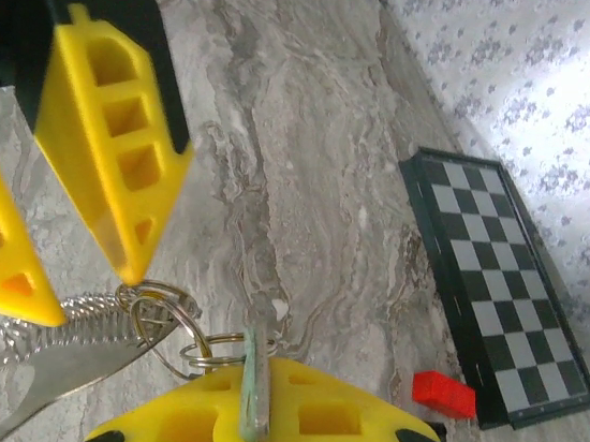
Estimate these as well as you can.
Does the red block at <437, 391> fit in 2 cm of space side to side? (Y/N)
N
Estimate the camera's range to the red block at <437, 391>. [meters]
0.430 m
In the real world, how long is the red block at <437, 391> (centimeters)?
6.7 cm
